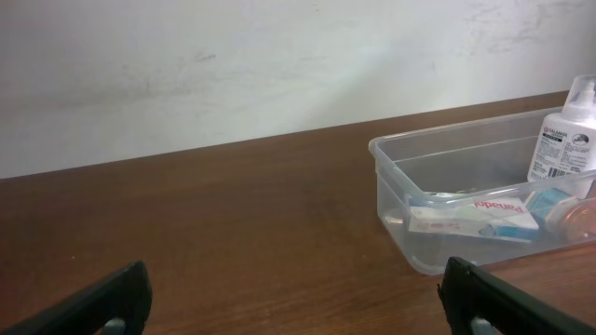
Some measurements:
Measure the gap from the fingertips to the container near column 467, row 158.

Something like 361 mm.

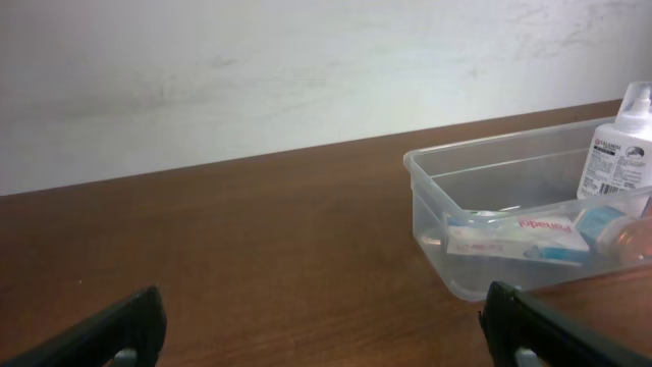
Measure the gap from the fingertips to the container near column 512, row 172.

Something like 363 mm.

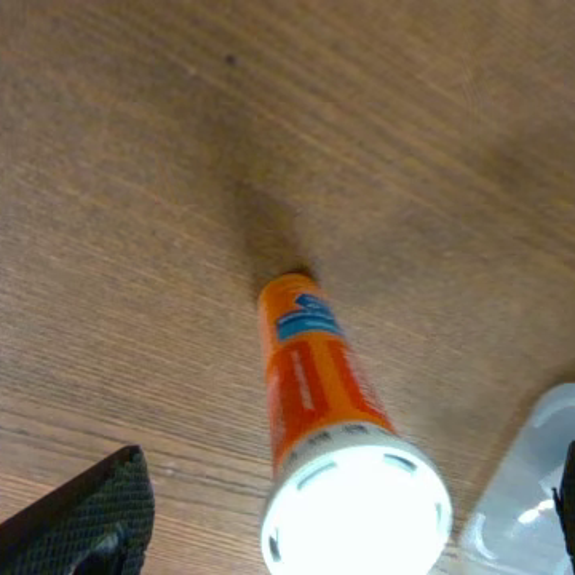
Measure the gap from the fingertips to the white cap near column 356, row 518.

Something like 8 mm.

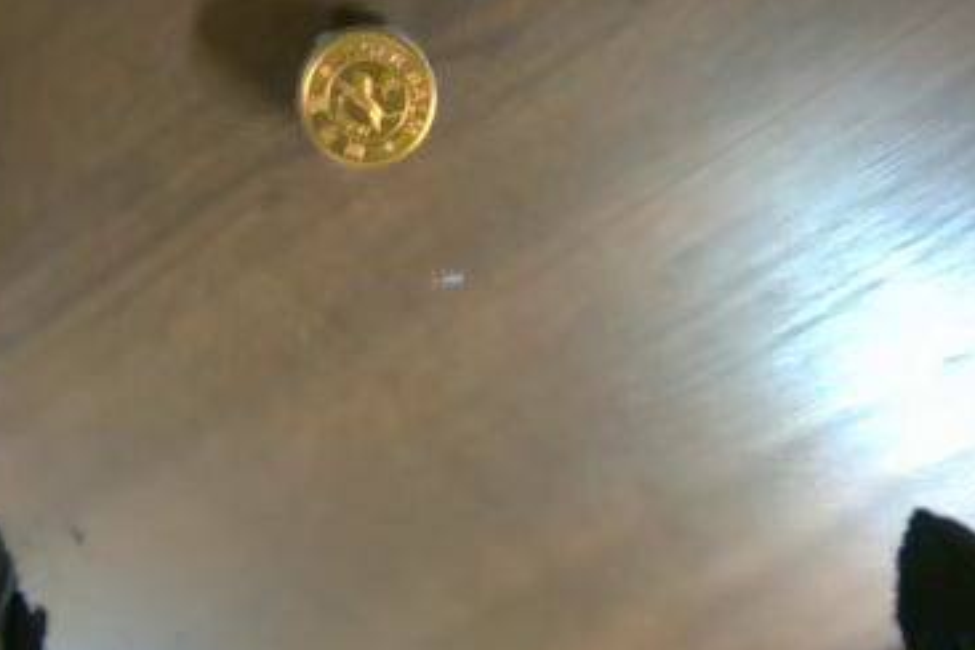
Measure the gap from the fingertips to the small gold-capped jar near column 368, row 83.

Something like 172 mm.

